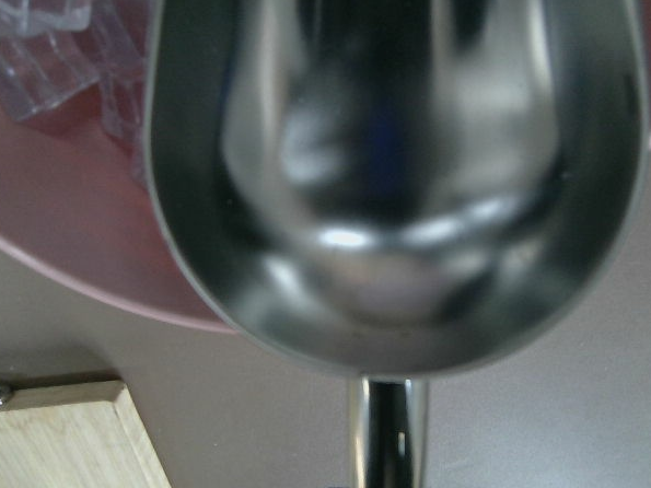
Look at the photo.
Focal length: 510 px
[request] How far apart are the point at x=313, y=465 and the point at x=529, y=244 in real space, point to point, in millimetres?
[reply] approx. 231 millimetres
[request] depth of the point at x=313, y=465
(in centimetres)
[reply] approx. 29.9 centimetres
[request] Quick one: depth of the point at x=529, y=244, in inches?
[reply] approx. 4.6 inches
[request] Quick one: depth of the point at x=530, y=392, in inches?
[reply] approx. 10.7 inches
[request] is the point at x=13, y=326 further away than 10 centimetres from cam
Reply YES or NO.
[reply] YES
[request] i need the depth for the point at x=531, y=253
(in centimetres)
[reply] approx. 11.6 centimetres
